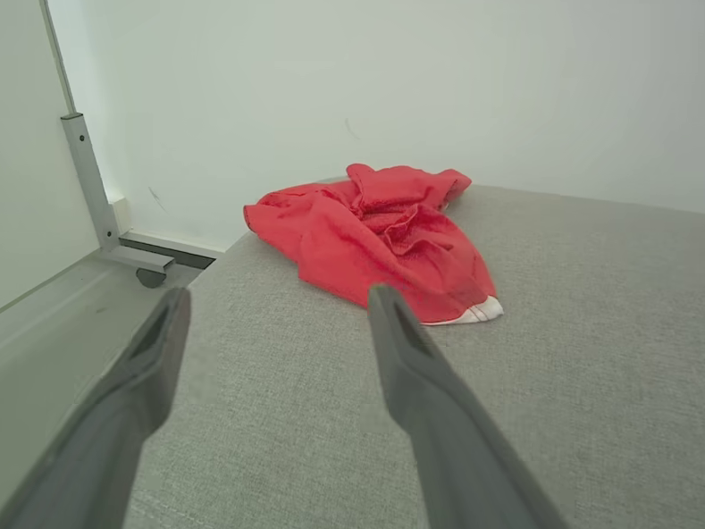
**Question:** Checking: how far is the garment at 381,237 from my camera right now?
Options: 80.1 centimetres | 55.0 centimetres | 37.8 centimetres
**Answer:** 37.8 centimetres

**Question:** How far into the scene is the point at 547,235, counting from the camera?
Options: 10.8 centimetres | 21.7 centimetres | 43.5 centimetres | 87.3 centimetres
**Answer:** 43.5 centimetres

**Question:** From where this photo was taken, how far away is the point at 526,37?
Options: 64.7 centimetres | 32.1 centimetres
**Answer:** 64.7 centimetres

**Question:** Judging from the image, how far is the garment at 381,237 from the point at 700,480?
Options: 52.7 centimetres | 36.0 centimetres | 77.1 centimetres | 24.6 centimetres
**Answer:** 24.6 centimetres

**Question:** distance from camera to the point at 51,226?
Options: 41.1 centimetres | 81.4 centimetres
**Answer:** 81.4 centimetres

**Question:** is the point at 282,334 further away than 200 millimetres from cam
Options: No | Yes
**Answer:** Yes

